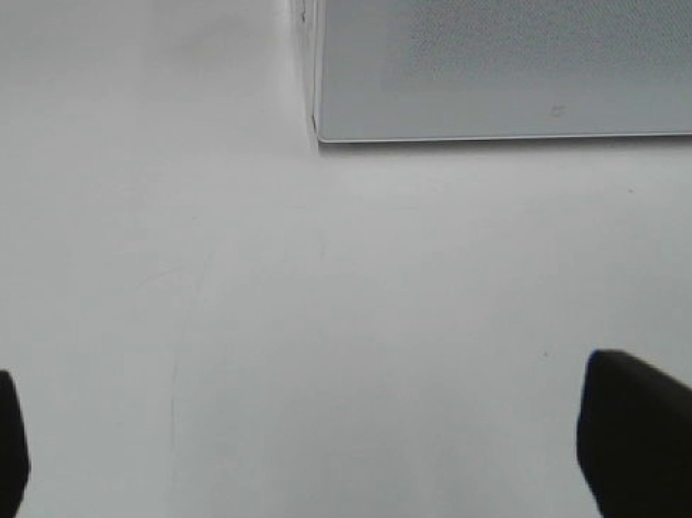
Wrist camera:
The camera is separated from point x=137, y=147 by 50.7 cm.
The estimated depth of point x=119, y=239 from the camera is 44.6 cm.
In this image, the depth of point x=582, y=54 is roughly 47.4 cm.
From the camera's viewpoint, the closer of point x=334, y=320 and point x=599, y=403 is point x=599, y=403.
